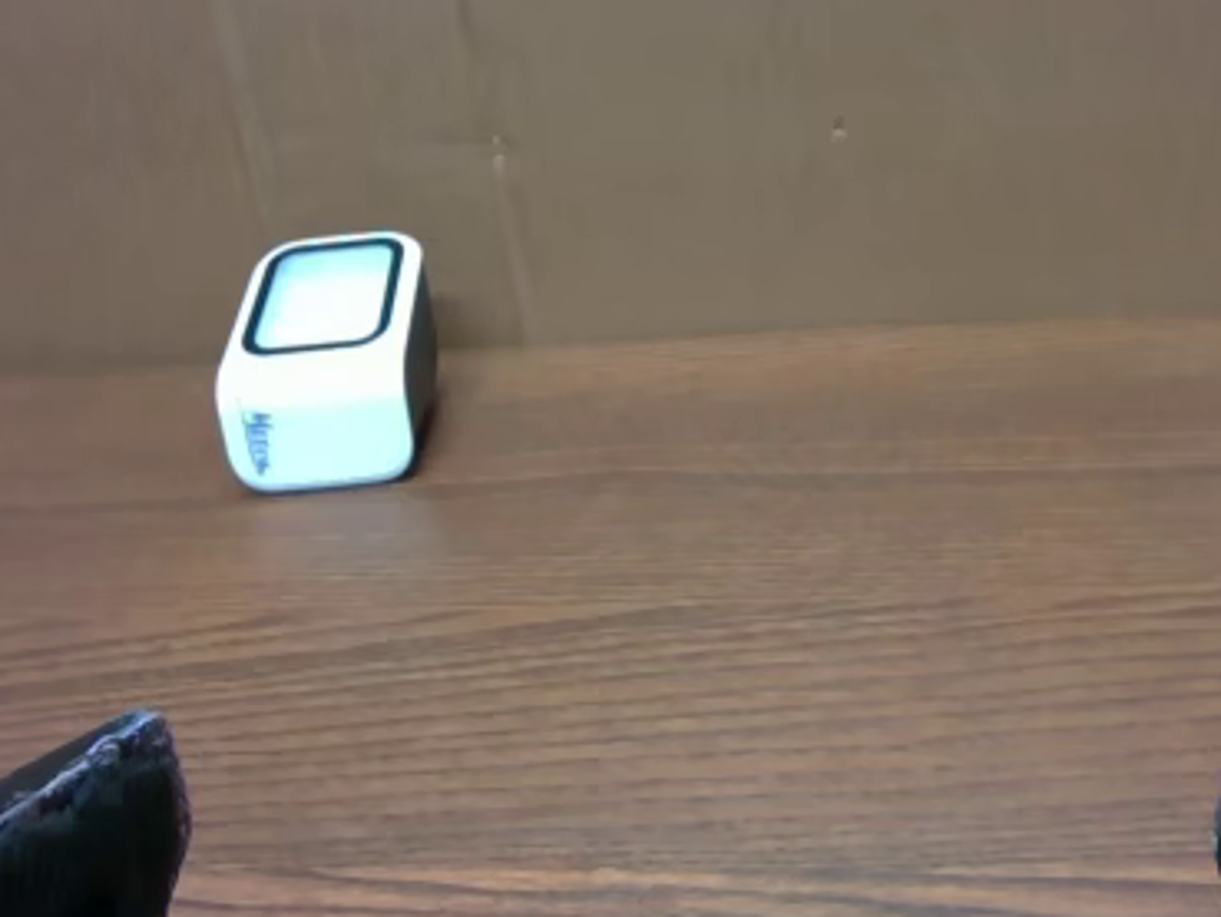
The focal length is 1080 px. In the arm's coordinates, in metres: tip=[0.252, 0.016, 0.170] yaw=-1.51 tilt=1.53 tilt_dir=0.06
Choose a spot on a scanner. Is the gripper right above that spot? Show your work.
Scanner: pixel (332, 362)
Where the gripper would land: below the picture
Error right in the picture ≈ -0.184 m
Error up in the picture ≈ 0.380 m
Picture right, in the arm's axes = (cos(yaw), sin(yaw)) = (cos(-1.51), sin(-1.51)) = (0.061, -0.998)
Picture up, in the arm's axes = (-sin(yaw), cos(yaw)) = (0.998, 0.061)
Move = error right * picture right + error up * picture up = -0.184 * (0.061, -0.998) + 0.380 * (0.998, 0.061) = (0.368, 0.207) m
New position = tip + move = (0.252, 0.016) + (0.368, 0.207) = (0.620, 0.223) m
Distance to move = sqrt(0.368^2 + 0.207^2) = 0.422 m
Lined up (within 0.02 m)? 0.422 >= 0.02, so no
